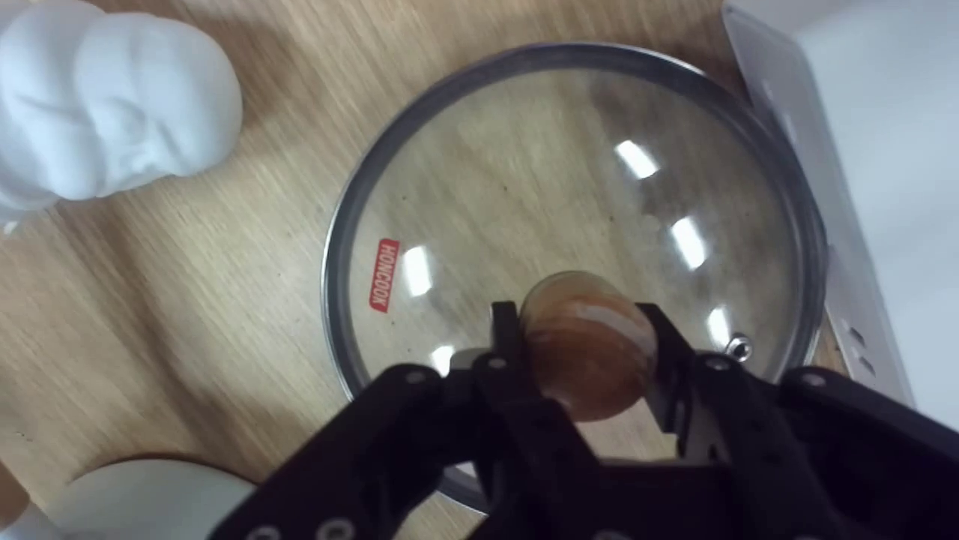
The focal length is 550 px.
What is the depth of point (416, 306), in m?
0.245
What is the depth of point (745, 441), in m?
0.093
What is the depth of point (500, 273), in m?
0.239
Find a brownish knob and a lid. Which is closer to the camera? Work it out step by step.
Brownish knob: pixel (587, 331), depth ~ 13.8 cm
Lid: pixel (578, 160), depth ~ 21.6 cm
Comparison: 13.8 < 21.6
Closer to the camera: brownish knob
